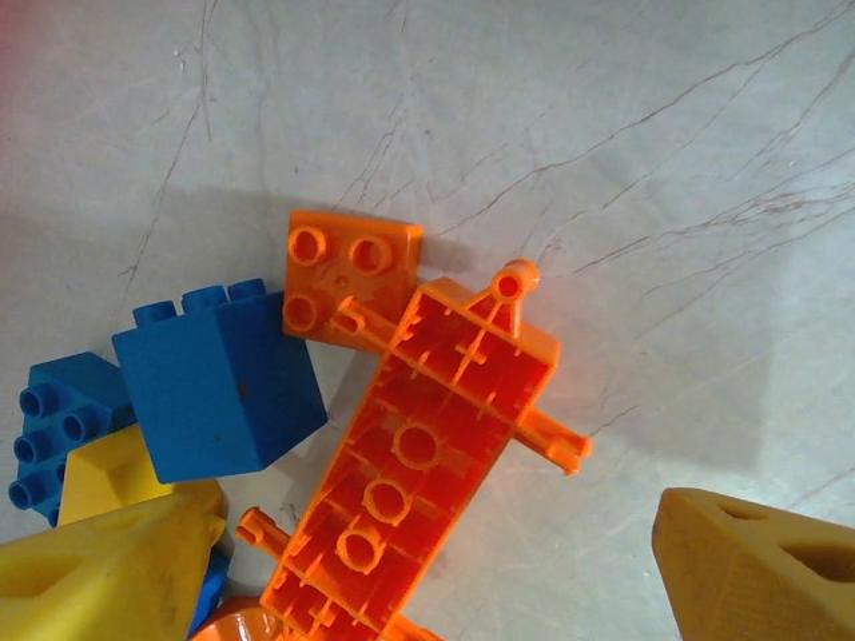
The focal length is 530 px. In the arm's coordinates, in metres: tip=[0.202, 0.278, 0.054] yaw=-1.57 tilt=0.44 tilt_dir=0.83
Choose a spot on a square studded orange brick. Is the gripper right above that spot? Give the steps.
Square studded orange brick: pixel (342, 257)
Going straight down, the gripper lands at: (460, 471)
Offset right in the picture ≈ -0.031 m
Offset up in the picture ≈ 0.045 m
Picture right, in the arm's axes = (cos(yaw), sin(yaw)) = (cos(-1.57), sin(-1.57)) = (0.001, -1.000)
Picture up, in the arm's axes = (-sin(yaw), cos(yaw)) = (1.000, 0.001)
Move = offset right × picture right + offset up × picture up = -0.031 × (0.001, -1.000) + 0.045 × (1.000, 0.001) = (0.045, 0.031) m
Goal = tip + move = (0.202, 0.278) + (0.045, 0.031) = (0.247, 0.309) m
Length of the move = √(0.045² + 0.031²) = 0.055 m
Lined up (within 0.02 m)? 0.055 ≥ 0.02, so no
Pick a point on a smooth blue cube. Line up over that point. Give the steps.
Smooth blue cube: pixel (223, 393)
Going straight down, the gripper lands at: (460, 471)
Offset right in the picture ≈ -0.052 m
Offset up in the picture ≈ 0.016 m
Picture right, in the arm's axes = (cos(yaw), sin(yaw)) = (cos(-1.57), sin(-1.57)) = (0.001, -1.000)
Picture up, in the arm's axes = (-sin(yaw), cos(yaw)) = (1.000, 0.001)
Move = offset right × picture right + offset up × picture up = -0.052 × (0.001, -1.000) + 0.016 × (1.000, 0.001) = (0.016, 0.052) m
Goal = tip + move = (0.202, 0.278) + (0.016, 0.052) = (0.218, 0.330) m
Length of the move = √(0.016² + 0.052²) = 0.054 m
Lined up already (within 0.02 m)? 0.054 ≥ 0.02, so no
